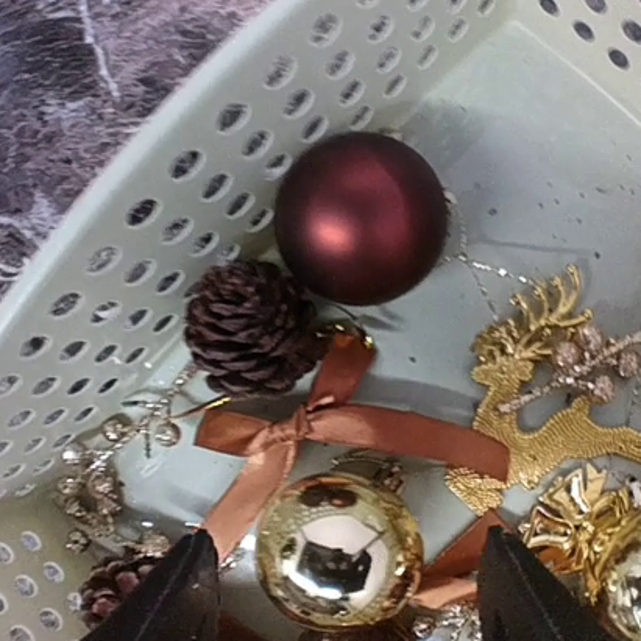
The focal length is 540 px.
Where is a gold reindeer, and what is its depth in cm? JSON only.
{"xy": [510, 348], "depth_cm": 16.1}
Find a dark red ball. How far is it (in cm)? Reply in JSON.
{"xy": [362, 205], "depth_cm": 13.5}
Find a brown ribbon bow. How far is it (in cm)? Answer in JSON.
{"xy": [326, 418], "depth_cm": 15.7}
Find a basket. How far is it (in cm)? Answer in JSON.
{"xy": [527, 49], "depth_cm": 17.4}
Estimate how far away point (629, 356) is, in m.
0.155
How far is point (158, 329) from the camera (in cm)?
16.9
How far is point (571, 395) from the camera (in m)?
0.157
